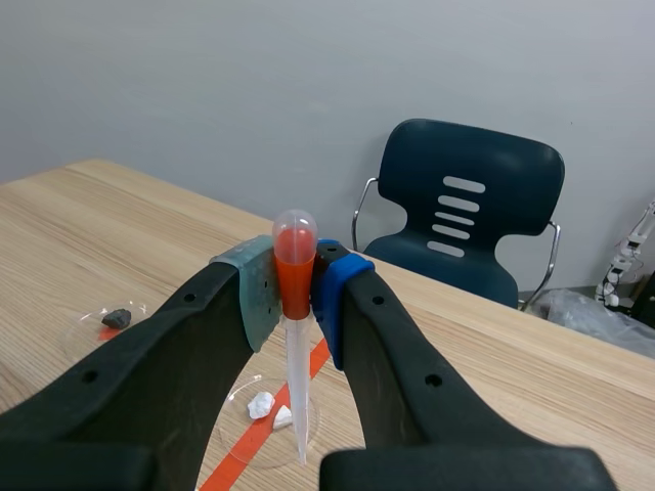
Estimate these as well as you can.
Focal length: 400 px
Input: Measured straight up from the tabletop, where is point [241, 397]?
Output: Its height is 0.0 cm.
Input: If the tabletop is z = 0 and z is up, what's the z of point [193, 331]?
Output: Its height is 28.0 cm.
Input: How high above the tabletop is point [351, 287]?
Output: Its height is 28.2 cm.
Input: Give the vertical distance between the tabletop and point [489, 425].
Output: It's 29.0 cm up.
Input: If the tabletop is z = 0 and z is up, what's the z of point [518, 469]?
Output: Its height is 29.6 cm.
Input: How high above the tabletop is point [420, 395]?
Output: It's 28.8 cm up.
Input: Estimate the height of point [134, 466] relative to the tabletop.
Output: It's 29.2 cm up.
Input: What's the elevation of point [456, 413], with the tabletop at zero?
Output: It's 28.9 cm up.
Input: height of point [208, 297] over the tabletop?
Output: It's 28.2 cm up.
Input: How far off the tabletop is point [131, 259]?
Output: It's 0.0 cm up.
